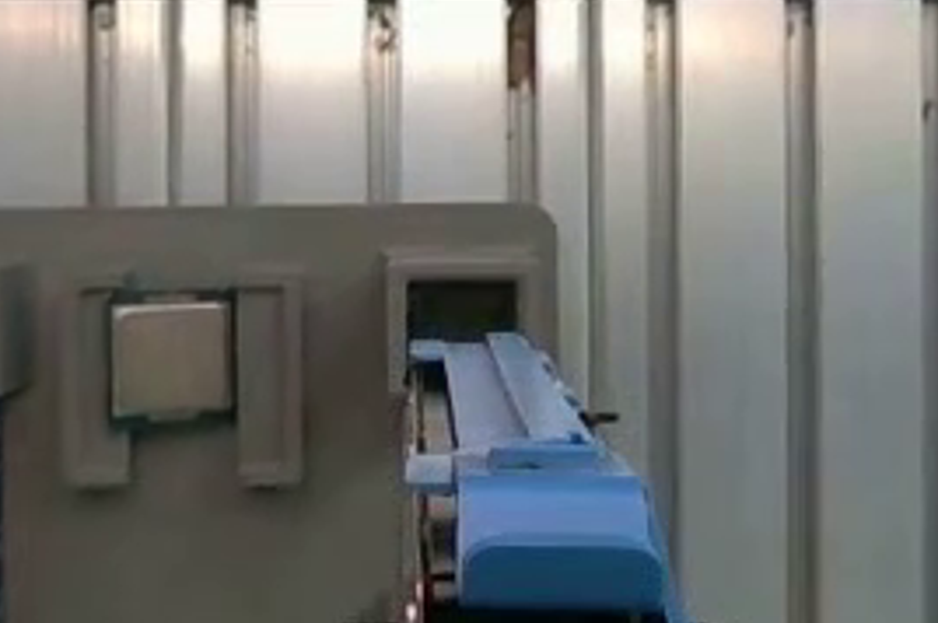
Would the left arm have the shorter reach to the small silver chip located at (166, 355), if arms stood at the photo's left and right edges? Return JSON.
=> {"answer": "yes"}
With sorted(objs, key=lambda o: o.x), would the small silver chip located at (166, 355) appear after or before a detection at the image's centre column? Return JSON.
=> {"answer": "before"}
